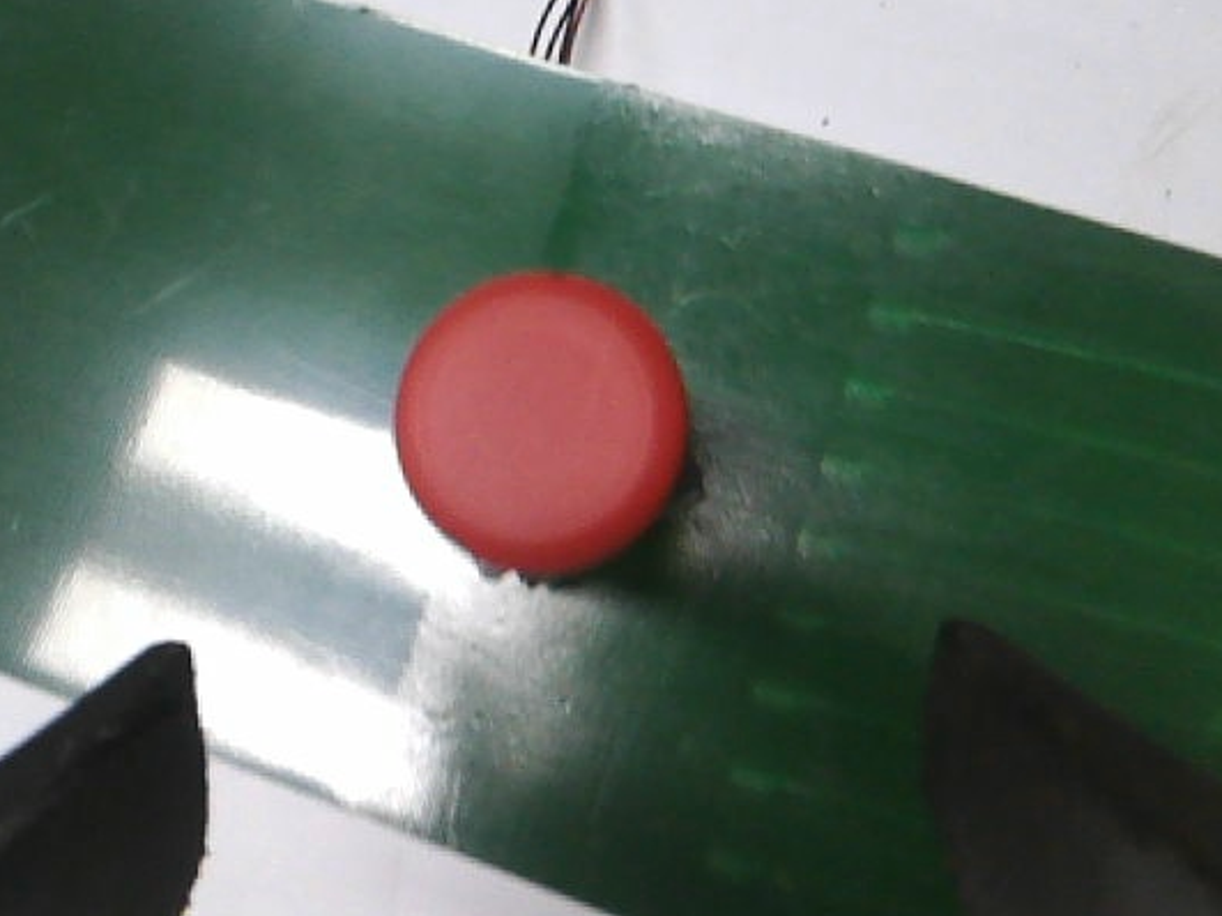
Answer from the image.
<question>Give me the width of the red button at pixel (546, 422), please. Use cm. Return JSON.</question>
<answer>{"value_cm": 4.0}</answer>
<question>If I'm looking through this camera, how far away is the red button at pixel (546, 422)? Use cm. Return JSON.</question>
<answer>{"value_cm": 14.5}</answer>
